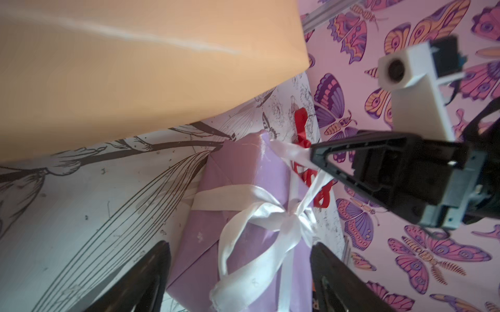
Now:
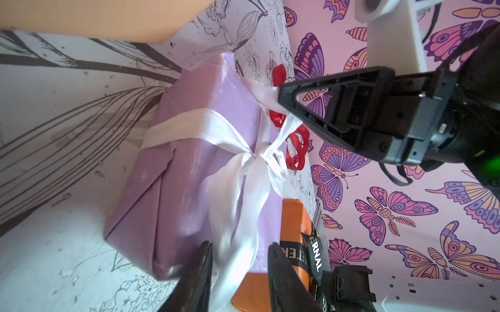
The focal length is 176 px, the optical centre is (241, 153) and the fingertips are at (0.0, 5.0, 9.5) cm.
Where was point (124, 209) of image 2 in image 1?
[184, 265]
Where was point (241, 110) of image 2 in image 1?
[275, 177]
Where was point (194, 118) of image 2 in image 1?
[242, 192]
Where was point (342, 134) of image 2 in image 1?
[373, 192]
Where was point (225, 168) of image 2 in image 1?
[267, 233]
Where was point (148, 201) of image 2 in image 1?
[206, 263]
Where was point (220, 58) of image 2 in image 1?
[259, 139]
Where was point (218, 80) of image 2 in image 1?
[259, 158]
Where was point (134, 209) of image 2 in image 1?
[193, 267]
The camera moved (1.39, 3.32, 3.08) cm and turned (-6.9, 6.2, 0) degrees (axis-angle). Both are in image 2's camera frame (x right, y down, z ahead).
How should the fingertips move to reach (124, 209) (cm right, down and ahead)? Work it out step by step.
Match in image 1: (184, 265)
Lens distortion: small
Without the rotation = (184, 265) rotated by (6.9, -6.2, 0) degrees = (167, 241)
Shift in x = 167 - 124 = 43 px
Pixels from centre = 167 - 241 = -74 px
Depth = (focal length * move right - pixels from centre * move ahead) / shift = (176 * 1.39 - (-74) * 3.08) / 43 = (244.64 - (-227.92)) / 43 = 472.56 / 43 = 11.0 cm
Right of the camera ~ -7.3 cm
Down from the camera ~ 3.3 cm
From the fingertips = (right, down, depth) - fingertips = (-7.3, 3.3, 11.0) - (0.0, 5.0, 9.5) = (-7.3, -1.7, 1.5) cm
Would the fingertips close on that exact spot? no
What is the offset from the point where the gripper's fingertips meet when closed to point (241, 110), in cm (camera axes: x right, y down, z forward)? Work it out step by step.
Match in image 1: (275, 177)
Lens distortion: small, but non-square pixels can throw off triangulation
Depth by eye ~ 14.0 cm
Right of the camera ~ 0.0 cm
Down from the camera ~ -3.2 cm
From the fingertips = (right, down, depth) - fingertips = (0.0, -3.2, 14.0) - (0.0, 5.0, 9.5) = (0.0, -8.2, 4.5) cm
Would the fingertips close on that exact spot? no
